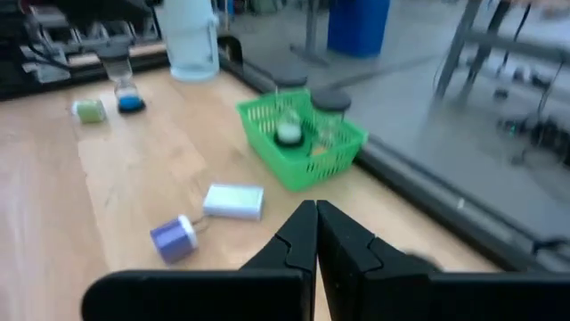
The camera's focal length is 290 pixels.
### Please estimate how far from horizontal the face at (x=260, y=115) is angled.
78°

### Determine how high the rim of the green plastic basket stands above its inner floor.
5.6 cm

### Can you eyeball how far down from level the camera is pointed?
39°

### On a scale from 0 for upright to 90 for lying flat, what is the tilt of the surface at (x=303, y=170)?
10°

